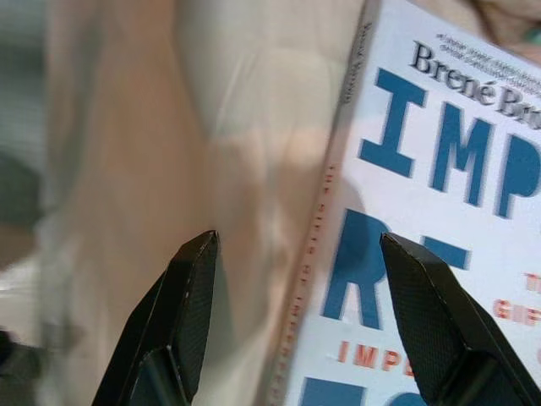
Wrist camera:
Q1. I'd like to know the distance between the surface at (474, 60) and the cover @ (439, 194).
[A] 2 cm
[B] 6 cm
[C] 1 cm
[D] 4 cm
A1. [B] 6 cm

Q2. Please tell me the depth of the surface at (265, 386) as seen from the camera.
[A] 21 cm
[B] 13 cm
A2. [B] 13 cm

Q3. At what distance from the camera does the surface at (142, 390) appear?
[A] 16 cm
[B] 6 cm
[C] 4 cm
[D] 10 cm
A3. [B] 6 cm

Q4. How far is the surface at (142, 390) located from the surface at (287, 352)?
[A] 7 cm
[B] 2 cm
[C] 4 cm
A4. [A] 7 cm

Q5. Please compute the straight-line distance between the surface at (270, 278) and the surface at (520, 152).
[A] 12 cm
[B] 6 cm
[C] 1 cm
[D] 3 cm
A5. [A] 12 cm

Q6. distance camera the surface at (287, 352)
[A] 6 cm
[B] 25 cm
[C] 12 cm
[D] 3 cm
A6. [C] 12 cm

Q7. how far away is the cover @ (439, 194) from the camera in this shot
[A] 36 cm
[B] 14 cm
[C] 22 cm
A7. [B] 14 cm

